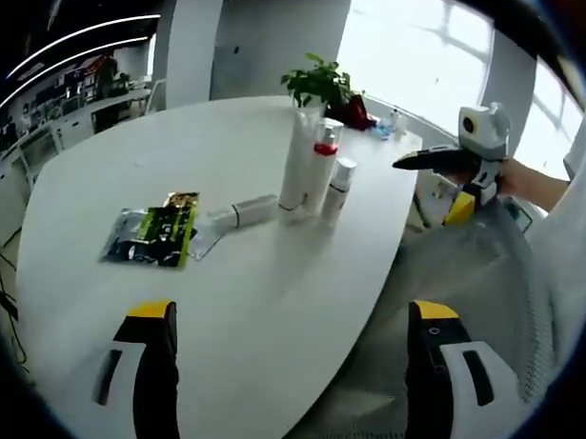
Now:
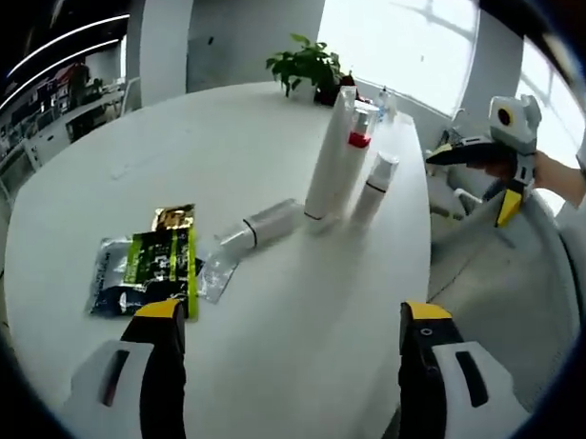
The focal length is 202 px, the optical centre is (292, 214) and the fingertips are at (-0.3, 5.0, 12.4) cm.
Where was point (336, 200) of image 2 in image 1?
[307, 198]
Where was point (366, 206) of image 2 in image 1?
[330, 204]
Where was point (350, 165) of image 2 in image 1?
[317, 169]
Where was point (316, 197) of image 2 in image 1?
[287, 192]
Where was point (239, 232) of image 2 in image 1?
[227, 212]
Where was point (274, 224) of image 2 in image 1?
[254, 210]
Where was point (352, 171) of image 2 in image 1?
[319, 175]
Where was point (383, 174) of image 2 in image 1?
[343, 177]
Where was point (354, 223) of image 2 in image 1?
[322, 219]
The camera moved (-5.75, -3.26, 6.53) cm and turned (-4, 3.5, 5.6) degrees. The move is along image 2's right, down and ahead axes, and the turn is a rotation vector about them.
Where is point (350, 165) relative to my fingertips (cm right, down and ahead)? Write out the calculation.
In image 1: (317, 169)
Lens distortion: small
Corrected for the turn = (317, 169) rotated by (4, -3.5, -5.6) degrees = (300, 153)
Shift in x = 300 − 350 = -50 px
Pixels from centre = 300 − 292 = 8 px
Depth = (focal length × move right − pixels from centre × move ahead) ÷ shift = (202 × (-5.75) − 8 × 6.53) ÷ (-50) = (-1161.5 − 52.24) ÷ (-50) = -1213.74 ÷ (-50) = 24.3 cm
Right of the camera ≈ 7.2 cm
Down from the camera ≈ -6.2 cm
Offset = (right, down, depth) − fingertips = (7.2, -6.2, 24.3) − (-0.3, 5.0, 12.4) = (7.5, -11.2, 11.9) cm
Between the fingers? no
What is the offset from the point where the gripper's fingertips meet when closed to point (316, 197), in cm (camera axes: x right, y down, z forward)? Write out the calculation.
In image 1: (287, 192)
Lens distortion: small
Corrected for the turn = (287, 192) rotated by (4, -3.5, -5.6) degrees = (272, 179)
Shift in x = 272 − 316 = -44 px
Pixels from centre = 272 − 292 = -20 px
Depth = (focal length × move right − pixels from centre × move ahead) ÷ shift = (202 × (-5.75) − (-20) × 6.53) ÷ (-44) = (-1161.5 − (-130.6)) ÷ (-44) = -1030.9 ÷ (-44) = 23.4 cm
Right of the camera = (x − centre x) × depth ÷ focal length = (316 − 292) × 23.4 ÷ 202 = 2.8 cm
Down from the camera = (y − centre y) × depth ÷ focal length = (197 − 214) × 23.4 ÷ 202 = -2.0 cm
Offset = (right, down, depth) − fingertips = (2.8, -2.0, 23.4) − (-0.3, 5.0, 12.4) = (3.1, -7.0, 11.0) cm
Between the fingers? no
